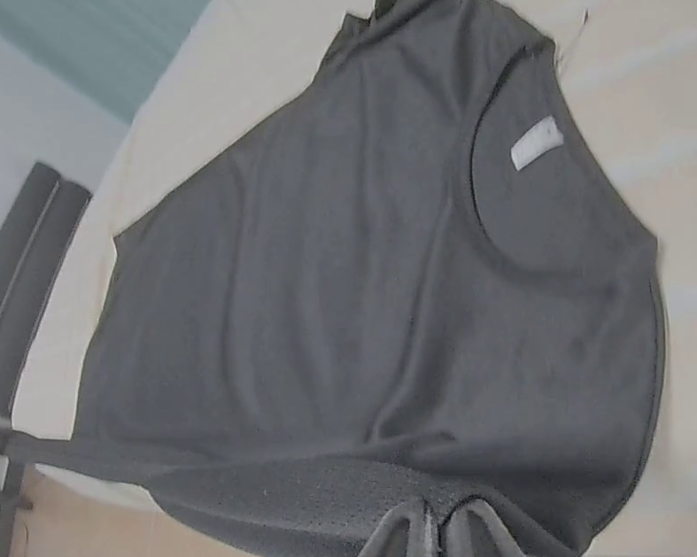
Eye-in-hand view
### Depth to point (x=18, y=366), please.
189.5 centimeters

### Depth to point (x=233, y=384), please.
33.0 centimeters

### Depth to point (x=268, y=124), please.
48.7 centimeters

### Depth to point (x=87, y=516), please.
137.1 centimeters

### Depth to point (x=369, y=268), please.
28.5 centimeters

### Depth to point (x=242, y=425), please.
30.6 centimeters

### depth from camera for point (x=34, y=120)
212.0 centimeters

